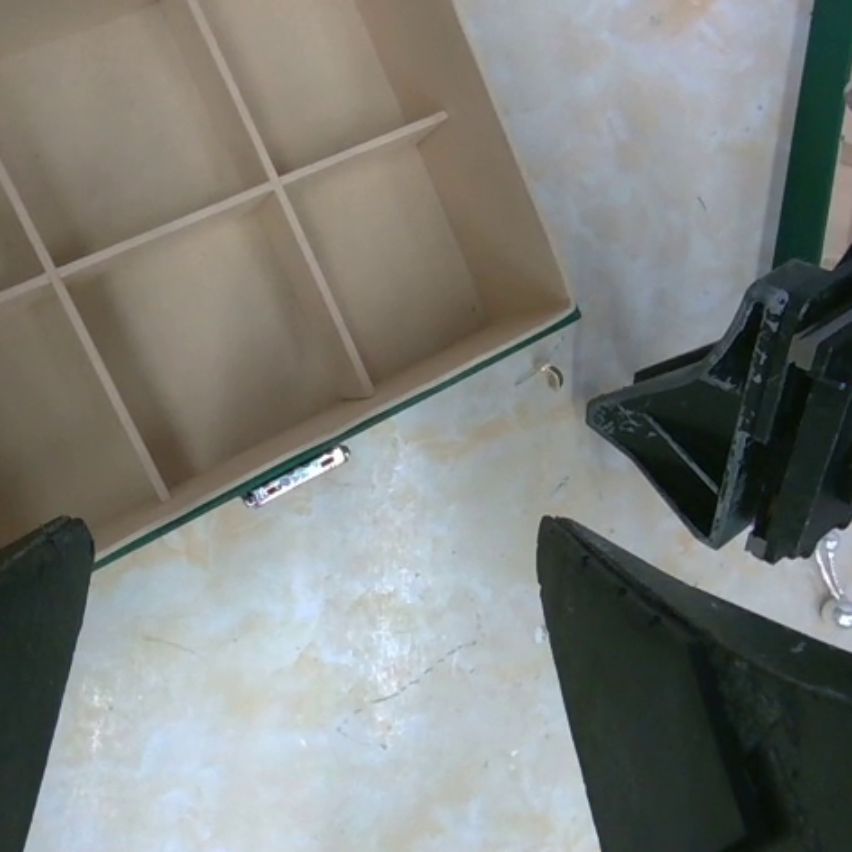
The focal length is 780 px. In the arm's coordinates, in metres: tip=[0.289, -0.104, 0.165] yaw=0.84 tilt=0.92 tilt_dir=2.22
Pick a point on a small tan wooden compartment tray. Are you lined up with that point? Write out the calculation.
Small tan wooden compartment tray: pixel (215, 278)
Going straight down, the gripper lands at: (237, 503)
Error right in the picture ≈ -0.001 m
Error up in the picture ≈ 0.079 m
Picture right, in the arm's axes = (cos(yaw), sin(yaw)) = (cos(0.84), sin(0.84)) = (0.667, 0.745)
Picture up, in the arm's axes = (-sin(yaw), cos(yaw)) = (-0.745, 0.667)
Move = error right × picture right + error up × picture up = -0.001 × (0.667, 0.745) + 0.079 × (-0.745, 0.667) = (-0.060, 0.052) m
Target = tip + move = (0.289, -0.104) + (-0.060, 0.052) = (0.229, -0.052) m
Distance to move = √((-0.060)² + 0.052²) = 0.079 m
Lined up (within 0.02 m)? 0.079 ≥ 0.02, so no
